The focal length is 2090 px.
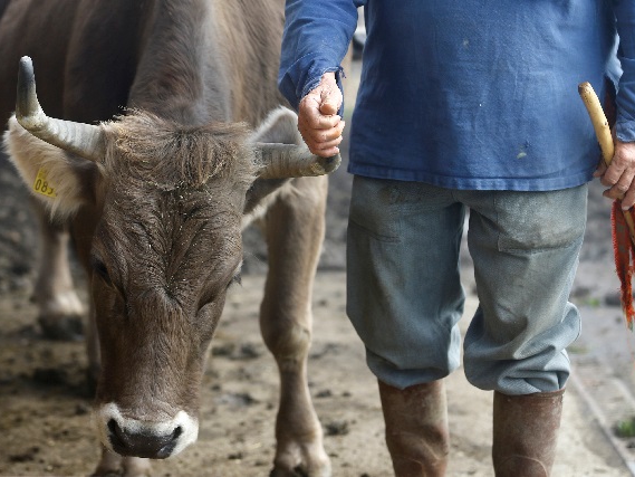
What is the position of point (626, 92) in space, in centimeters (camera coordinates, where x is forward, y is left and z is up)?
(573, -85, 40)

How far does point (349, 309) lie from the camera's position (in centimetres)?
696

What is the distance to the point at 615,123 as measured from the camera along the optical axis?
6.00 m

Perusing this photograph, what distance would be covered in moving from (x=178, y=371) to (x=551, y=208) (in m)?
1.25

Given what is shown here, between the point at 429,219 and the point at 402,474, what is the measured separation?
98 cm

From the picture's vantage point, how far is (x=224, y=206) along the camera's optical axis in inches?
258

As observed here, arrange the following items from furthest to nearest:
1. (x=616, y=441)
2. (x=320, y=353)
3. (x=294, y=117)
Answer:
1. (x=320, y=353)
2. (x=616, y=441)
3. (x=294, y=117)

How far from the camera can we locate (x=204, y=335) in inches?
262

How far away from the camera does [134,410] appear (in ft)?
20.4

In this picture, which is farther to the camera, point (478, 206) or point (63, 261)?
point (63, 261)

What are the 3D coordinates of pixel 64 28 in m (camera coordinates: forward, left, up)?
(9.02, 1.09, 0.91)

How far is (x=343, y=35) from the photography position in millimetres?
6118

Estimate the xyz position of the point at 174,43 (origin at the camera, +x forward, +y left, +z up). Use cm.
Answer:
(755, 52, 71)

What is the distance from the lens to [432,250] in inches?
257

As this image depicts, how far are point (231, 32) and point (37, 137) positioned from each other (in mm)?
1535

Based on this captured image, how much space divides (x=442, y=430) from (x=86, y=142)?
152 centimetres

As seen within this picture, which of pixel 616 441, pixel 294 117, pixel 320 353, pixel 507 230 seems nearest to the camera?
pixel 507 230

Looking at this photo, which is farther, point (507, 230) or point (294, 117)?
point (294, 117)

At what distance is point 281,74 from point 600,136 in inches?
40.8

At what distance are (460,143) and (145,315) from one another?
3.54 feet

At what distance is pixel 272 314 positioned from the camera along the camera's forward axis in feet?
29.7

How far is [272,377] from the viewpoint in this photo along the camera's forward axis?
35.6 feet

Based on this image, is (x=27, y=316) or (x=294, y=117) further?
(x=27, y=316)
